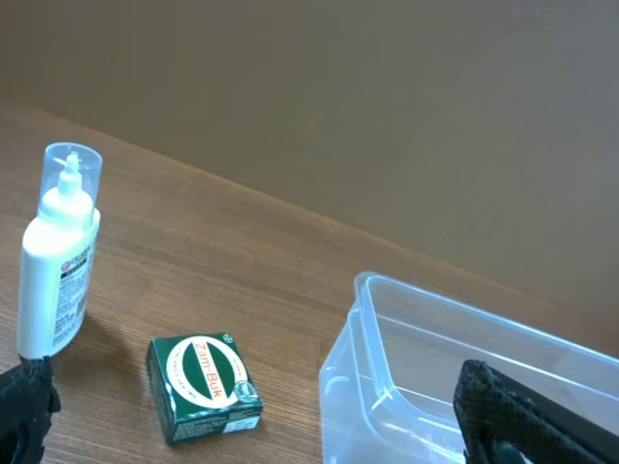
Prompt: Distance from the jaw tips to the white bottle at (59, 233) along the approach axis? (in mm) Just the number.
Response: 134

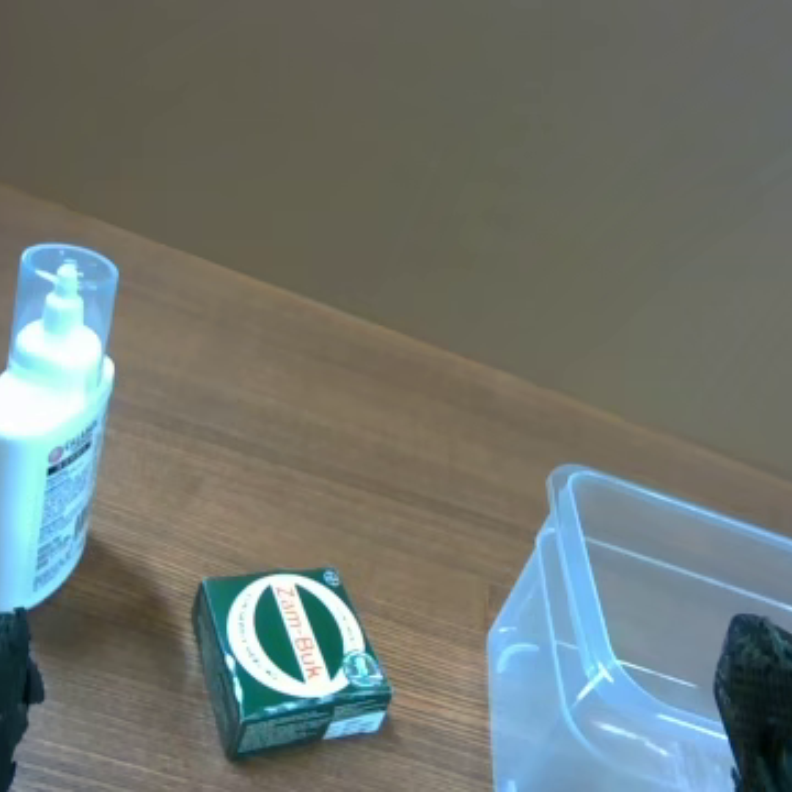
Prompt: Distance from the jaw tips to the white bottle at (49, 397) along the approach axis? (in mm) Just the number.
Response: 135

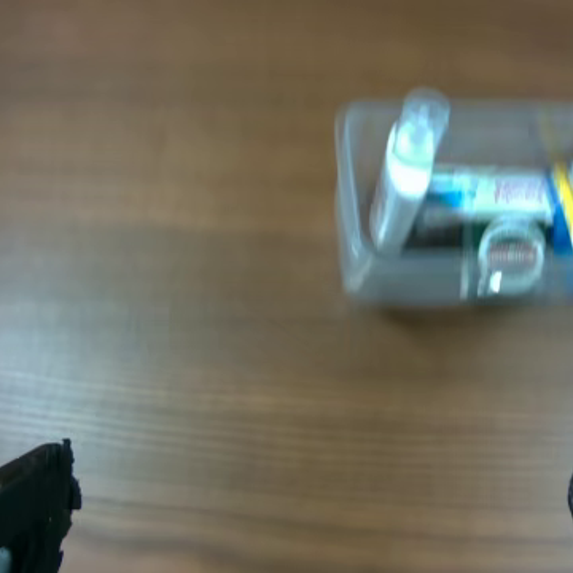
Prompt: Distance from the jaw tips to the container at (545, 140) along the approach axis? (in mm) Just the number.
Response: 363

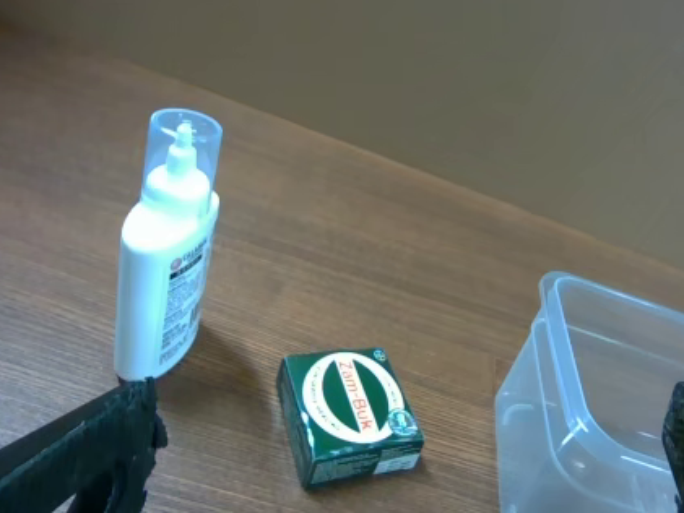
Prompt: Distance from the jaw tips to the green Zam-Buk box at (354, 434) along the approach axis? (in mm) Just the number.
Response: 116

